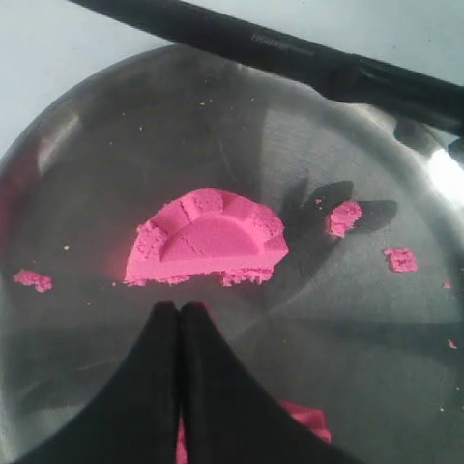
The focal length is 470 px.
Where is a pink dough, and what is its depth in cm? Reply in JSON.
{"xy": [211, 231], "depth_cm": 19.4}
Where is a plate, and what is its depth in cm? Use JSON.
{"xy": [342, 335], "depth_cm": 22.1}
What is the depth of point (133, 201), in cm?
21.5
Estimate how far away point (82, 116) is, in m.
0.213
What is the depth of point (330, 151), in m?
0.245
